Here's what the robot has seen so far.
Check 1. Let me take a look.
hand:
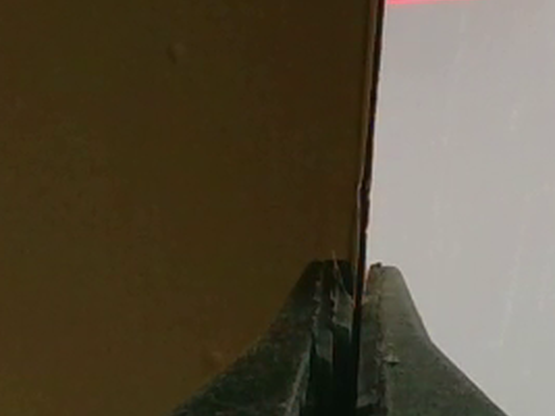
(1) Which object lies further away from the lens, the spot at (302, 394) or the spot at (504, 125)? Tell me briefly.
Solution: The spot at (504, 125) is further.
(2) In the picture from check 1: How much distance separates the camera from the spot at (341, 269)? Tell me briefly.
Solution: Looks like 0.139 meters.
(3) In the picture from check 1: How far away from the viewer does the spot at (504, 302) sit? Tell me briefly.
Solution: It's 0.637 meters away.
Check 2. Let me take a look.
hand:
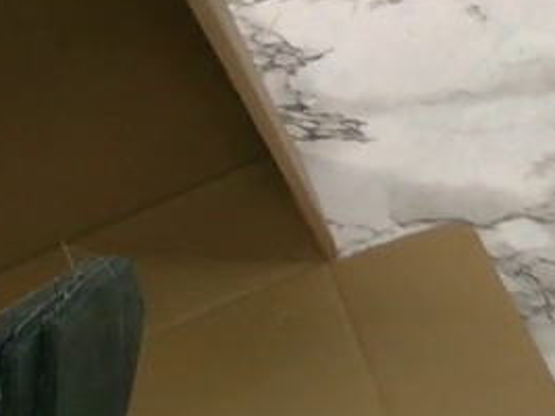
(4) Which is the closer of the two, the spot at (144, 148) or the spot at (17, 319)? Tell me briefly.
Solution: The closer one is the spot at (17, 319).
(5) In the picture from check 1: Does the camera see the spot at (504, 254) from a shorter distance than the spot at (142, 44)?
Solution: no
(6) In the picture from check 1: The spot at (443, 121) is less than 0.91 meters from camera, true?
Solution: yes
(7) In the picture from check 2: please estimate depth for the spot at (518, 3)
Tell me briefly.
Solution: About 0.402 meters from the camera.
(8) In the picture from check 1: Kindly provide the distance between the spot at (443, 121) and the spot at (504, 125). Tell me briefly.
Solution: 0.040 meters
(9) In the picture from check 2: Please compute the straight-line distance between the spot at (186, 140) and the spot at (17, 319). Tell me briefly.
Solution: Estimated: 0.248 meters.
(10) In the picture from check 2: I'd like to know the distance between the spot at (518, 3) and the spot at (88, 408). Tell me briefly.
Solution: Around 0.328 meters, point to point.
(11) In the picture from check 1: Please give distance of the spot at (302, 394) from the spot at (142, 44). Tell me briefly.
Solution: It's about 0.093 meters.
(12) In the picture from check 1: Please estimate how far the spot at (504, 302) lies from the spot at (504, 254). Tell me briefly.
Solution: It's about 0.038 meters.
